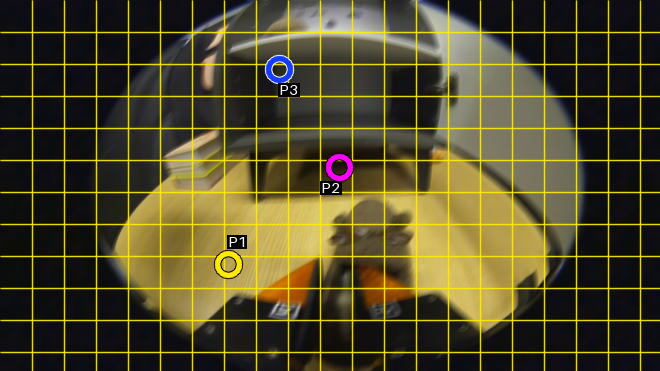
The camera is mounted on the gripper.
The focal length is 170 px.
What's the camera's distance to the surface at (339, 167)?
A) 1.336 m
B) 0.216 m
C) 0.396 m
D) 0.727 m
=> C)
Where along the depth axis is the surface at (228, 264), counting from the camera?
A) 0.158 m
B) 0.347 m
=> A)
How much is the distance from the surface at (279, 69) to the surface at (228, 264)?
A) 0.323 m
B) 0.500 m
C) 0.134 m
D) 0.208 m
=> B)
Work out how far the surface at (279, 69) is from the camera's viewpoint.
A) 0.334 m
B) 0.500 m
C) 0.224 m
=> A)
